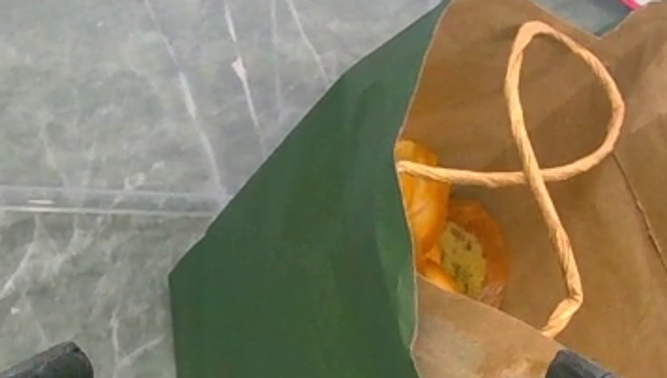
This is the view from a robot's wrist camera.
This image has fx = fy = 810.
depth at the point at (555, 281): 13.4 inches.
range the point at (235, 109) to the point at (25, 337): 7.6 inches.
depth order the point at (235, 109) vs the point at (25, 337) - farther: The point at (235, 109).
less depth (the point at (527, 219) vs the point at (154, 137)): The point at (527, 219).
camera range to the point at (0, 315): 16.0 inches.
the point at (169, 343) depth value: 17.0 inches.
